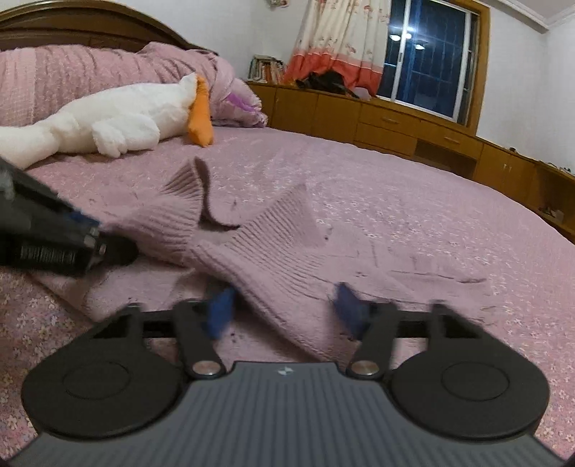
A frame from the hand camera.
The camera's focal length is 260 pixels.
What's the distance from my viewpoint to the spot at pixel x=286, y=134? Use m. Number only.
1.28
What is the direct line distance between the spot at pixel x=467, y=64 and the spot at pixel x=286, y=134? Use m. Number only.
2.38
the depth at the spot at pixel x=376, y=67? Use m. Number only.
2.22
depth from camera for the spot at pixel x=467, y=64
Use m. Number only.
2.02
